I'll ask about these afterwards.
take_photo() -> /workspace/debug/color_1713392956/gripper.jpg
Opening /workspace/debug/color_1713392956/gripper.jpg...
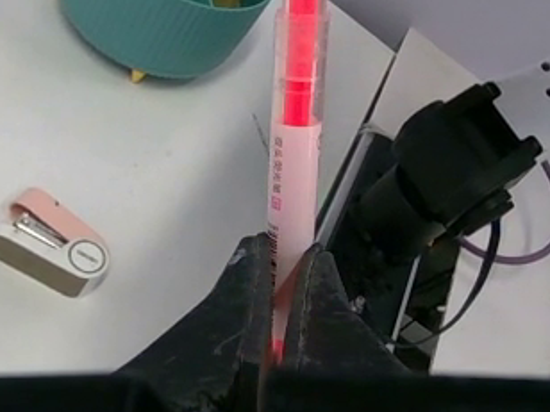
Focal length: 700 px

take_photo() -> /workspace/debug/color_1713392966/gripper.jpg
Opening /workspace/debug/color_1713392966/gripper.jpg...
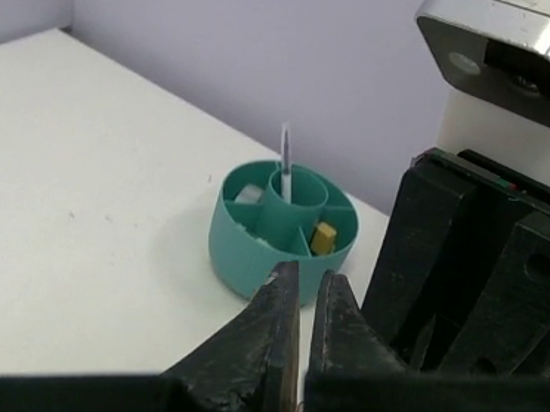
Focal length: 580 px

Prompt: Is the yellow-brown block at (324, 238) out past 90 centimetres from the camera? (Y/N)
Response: N

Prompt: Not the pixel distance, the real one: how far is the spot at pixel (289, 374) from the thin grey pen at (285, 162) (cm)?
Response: 50.7 centimetres

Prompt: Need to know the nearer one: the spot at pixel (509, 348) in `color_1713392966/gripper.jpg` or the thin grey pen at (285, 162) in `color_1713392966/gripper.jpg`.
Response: the spot at pixel (509, 348) in `color_1713392966/gripper.jpg`

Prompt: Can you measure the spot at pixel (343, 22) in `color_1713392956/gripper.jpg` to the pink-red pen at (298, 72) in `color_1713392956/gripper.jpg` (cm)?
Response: 60.3 centimetres

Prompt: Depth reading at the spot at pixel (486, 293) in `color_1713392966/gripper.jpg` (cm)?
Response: 15.3 centimetres

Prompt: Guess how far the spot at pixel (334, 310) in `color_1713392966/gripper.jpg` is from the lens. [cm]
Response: 11.0 centimetres

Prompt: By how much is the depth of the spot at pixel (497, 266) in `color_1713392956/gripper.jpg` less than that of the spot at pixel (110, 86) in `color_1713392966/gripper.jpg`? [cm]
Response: 21.9 centimetres

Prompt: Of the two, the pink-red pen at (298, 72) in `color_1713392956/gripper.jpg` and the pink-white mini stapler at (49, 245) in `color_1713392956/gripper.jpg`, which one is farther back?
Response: the pink-white mini stapler

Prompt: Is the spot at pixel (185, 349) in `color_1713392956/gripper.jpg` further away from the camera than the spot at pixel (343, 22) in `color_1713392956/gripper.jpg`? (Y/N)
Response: N

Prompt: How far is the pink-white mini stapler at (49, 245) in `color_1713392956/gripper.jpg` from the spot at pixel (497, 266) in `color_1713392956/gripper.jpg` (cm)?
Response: 39.7 centimetres

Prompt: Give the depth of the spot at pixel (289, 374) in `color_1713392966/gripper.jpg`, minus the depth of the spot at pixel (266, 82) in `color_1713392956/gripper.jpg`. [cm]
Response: -49.8 centimetres

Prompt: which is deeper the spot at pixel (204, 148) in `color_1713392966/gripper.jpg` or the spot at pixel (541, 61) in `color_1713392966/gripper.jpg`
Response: the spot at pixel (204, 148) in `color_1713392966/gripper.jpg`

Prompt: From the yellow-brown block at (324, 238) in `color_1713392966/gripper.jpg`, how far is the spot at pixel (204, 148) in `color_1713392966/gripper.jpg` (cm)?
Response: 26.1 centimetres

